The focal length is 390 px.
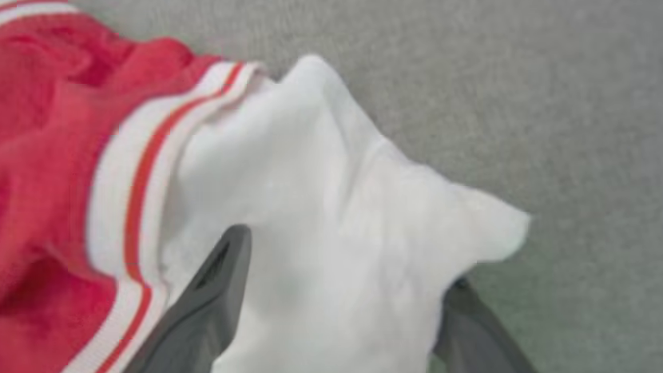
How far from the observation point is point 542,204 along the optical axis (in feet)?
0.410

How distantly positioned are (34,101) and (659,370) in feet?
0.768

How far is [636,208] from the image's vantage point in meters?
0.125

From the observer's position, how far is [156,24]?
0.527ft

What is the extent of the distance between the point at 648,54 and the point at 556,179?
5.2 centimetres

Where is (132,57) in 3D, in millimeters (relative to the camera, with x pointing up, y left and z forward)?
(48, 74, 146)

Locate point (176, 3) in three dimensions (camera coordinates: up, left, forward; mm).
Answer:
(75, 63, 161)

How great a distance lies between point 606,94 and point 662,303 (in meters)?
0.070

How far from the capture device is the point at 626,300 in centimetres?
12.3

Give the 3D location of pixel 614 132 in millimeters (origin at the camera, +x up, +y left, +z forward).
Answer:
(17, -91, 126)

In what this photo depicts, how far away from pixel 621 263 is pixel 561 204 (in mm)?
29

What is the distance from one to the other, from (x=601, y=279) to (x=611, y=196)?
0.089 feet

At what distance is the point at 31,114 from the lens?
0.140 m

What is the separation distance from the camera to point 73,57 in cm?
14.5

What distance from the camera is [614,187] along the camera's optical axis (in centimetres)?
12.5

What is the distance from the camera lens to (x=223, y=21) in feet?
0.511

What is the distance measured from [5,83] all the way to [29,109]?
0.013 meters

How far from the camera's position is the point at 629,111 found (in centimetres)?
12.7
